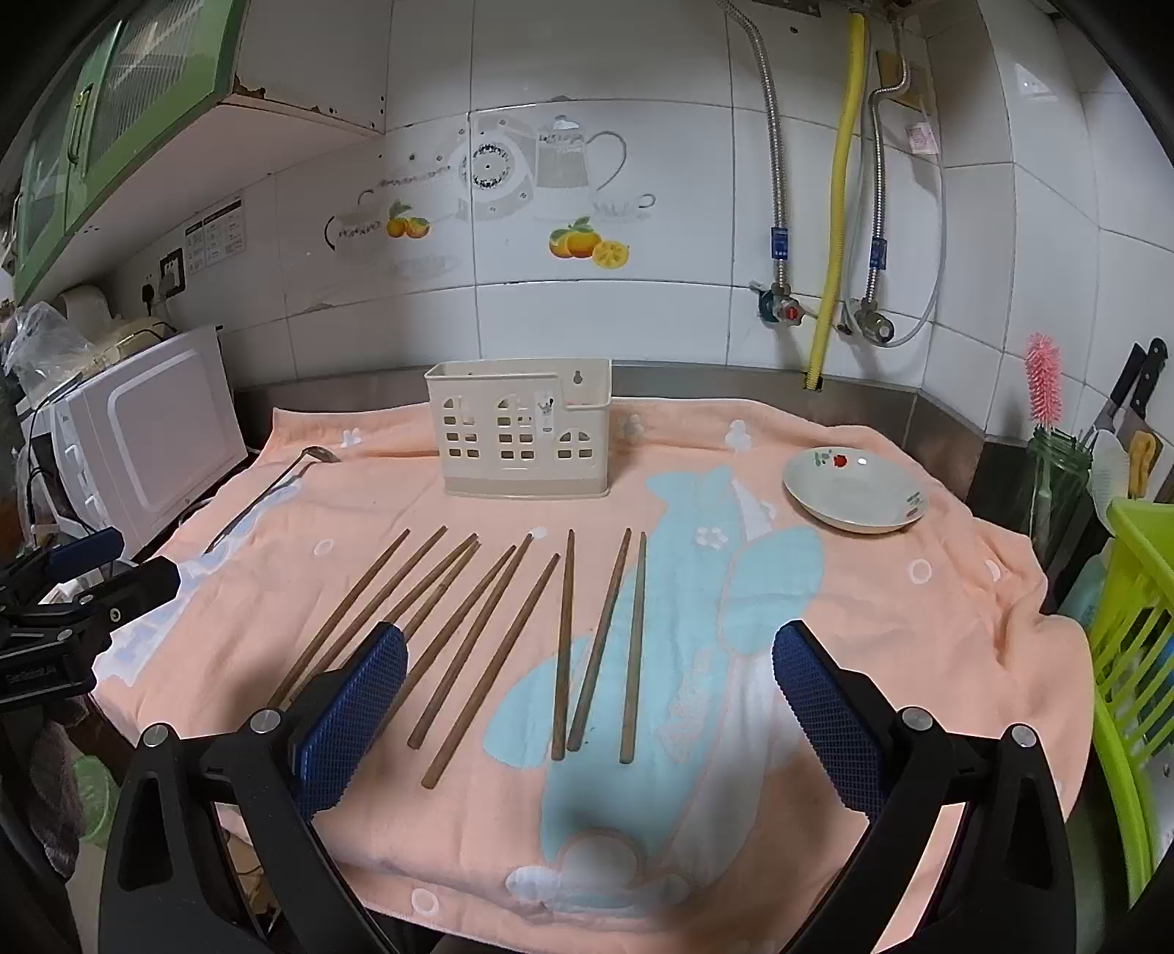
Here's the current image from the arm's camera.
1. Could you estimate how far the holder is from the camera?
46.3 cm
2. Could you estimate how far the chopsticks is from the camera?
32.8 cm
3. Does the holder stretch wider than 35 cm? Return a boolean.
false
